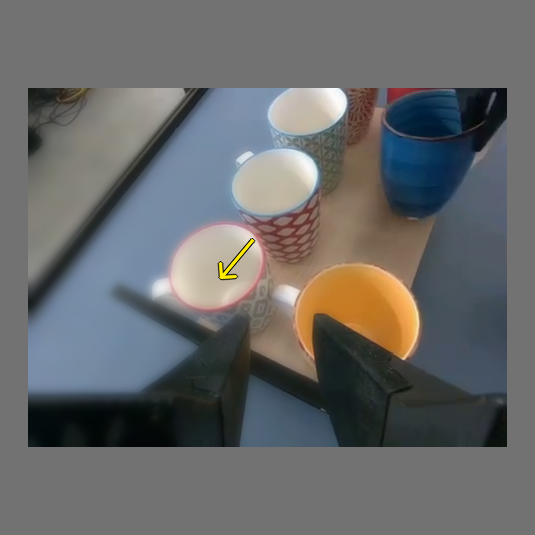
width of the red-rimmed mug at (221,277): 9.0 centimetres
